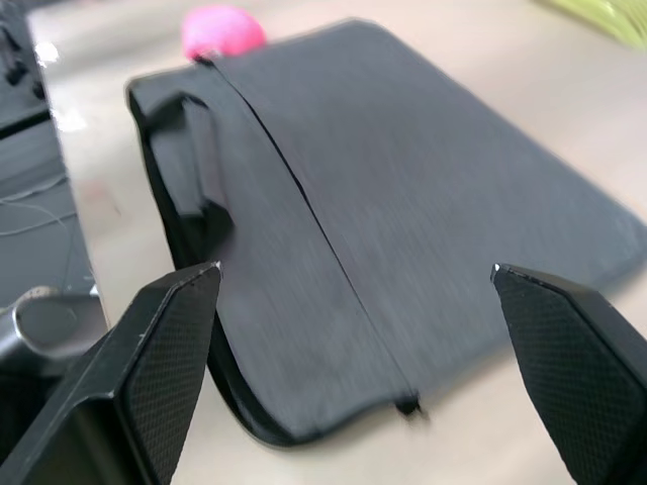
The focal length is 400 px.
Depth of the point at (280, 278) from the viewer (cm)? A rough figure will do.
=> I'd say 23 cm.
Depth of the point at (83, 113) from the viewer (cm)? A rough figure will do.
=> I'd say 42 cm.
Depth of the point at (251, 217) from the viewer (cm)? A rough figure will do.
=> I'd say 26 cm.
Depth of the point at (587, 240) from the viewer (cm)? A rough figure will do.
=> I'd say 24 cm.
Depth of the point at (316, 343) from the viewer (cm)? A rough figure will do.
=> I'd say 21 cm.
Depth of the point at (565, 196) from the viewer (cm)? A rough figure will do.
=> I'd say 26 cm.
